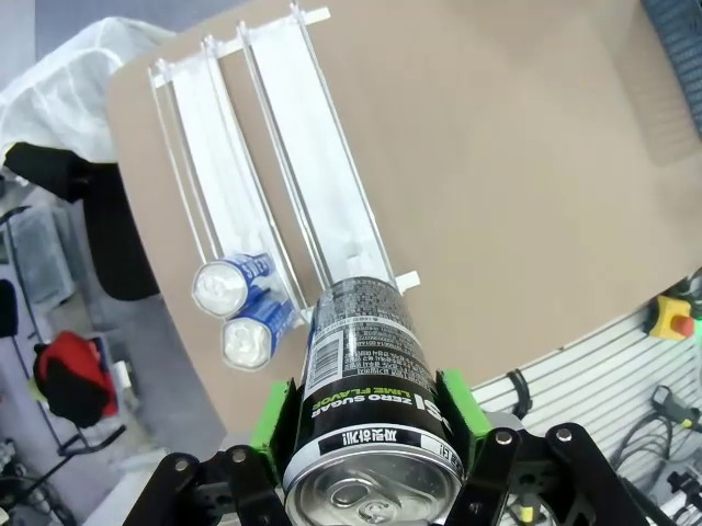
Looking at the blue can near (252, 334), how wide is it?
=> 4.7 centimeters
